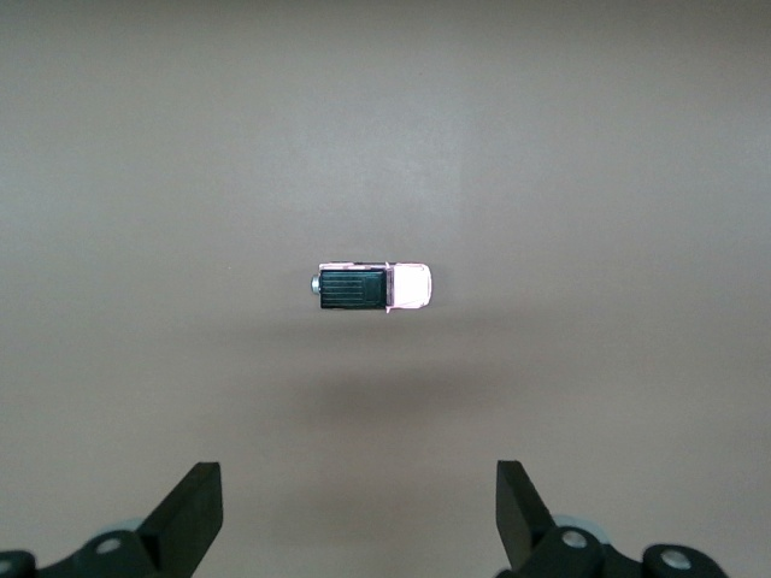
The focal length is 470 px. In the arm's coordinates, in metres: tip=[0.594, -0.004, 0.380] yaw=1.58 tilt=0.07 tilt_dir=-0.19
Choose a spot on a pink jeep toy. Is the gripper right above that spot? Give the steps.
Pink jeep toy: at (374, 285)
Going straight down, the gripper lands at: (384, 301)
Gap right in the image ≈ -0.010 m
Gap up in the image ≈ 0.017 m
Image right, in the arm's axes = (cos(yaw), sin(yaw)) = (cos(1.58), sin(1.58)) = (-0.009, 1.000)
Image up, in the arm's axes = (-sin(yaw), cos(yaw)) = (-1.000, -0.009)
Move = gap right * image right + gap up * image up = -0.010 * (-0.009, 1.000) + 0.017 * (-1.000, -0.009) = (-0.017, -0.010) m
New position = tip + move = (0.594, -0.004) + (-0.017, -0.010) = (0.577, -0.014) m
Length of the move = sqrt((-0.017)^2 + (-0.010)^2) = 0.01972 m
Lined up (within 0.02 m)? 0.01972 < 0.02, so yes
